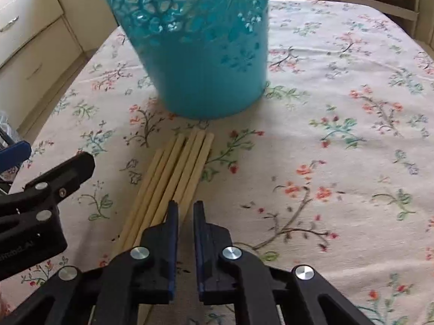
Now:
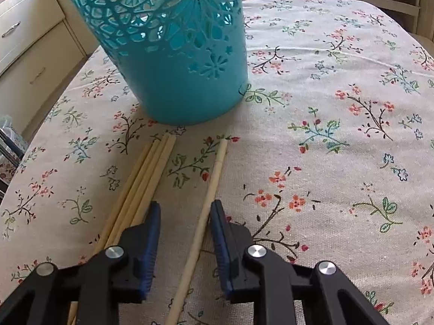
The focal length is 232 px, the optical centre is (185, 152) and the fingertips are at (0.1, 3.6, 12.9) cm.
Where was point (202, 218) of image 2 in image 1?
[234, 211]
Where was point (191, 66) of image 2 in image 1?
[222, 59]
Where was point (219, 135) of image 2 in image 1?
[244, 129]
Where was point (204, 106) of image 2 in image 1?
[228, 100]
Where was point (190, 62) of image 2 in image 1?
[221, 55]
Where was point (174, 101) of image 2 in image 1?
[201, 94]
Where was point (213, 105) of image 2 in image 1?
[236, 100]
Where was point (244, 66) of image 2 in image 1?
[265, 63]
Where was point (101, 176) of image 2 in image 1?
[121, 170]
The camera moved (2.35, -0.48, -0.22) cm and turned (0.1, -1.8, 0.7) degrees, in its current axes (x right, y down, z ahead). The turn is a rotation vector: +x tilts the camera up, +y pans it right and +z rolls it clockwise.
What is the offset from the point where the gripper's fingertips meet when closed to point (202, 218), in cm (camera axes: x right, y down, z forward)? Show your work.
In image 1: (234, 211)
Lens distortion: small
Corrected for the turn = (234, 211) rotated by (-0.1, 1.8, -0.7) degrees = (242, 211)
Parallax in x = 242 - 202 = 40 px
Pixels from centre = 242 - 185 = 57 px
Depth = (focal length * move right - pixels from centre * move ahead) / parallax = (232 * 2.35 - 57 * (-0.22)) / 40 = (545.2 - (-12.54)) / 40 = 557.74 / 40 = 13.9 cm
Right of the camera = (x - centre x) * depth / focal length = (202 - 185) * 13.9 / 232 = 1.0 cm
Down from the camera = (y - centre y) * depth / focal length = (218 - 152) * 13.9 / 232 = 4.0 cm
From the fingertips = (right, down, depth) - fingertips = (1.0, 4.0, 13.9) - (0.1, 3.6, 12.9) = (0.9, 0.4, 1.0) cm
Between the fingers? maybe
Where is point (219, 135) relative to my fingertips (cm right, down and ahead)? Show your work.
In image 1: (244, 129)
Lens distortion: small
Corrected for the turn = (244, 129) rotated by (-0.1, 1.8, -0.7) degrees = (252, 128)
Parallax in x = 252 - 219 = 33 px
Pixels from centre = 252 - 185 = 67 px
Depth = (focal length * move right - pixels from centre * move ahead) / parallax = (232 * 2.35 - 67 * (-0.22)) / 33 = (545.2 - (-14.74)) / 33 = 559.94 / 33 = 17.0 cm
Right of the camera = (x - centre x) * depth / focal length = (219 - 185) * 17.0 / 232 = 2.5 cm
Down from the camera = (y - centre y) * depth / focal length = (135 - 152) * 17.0 / 232 = -1.2 cm
From the fingertips = (right, down, depth) - fingertips = (2.5, -1.2, 17.0) - (0.1, 3.6, 12.9) = (2.4, -4.8, 4.1) cm
Between the fingers? no
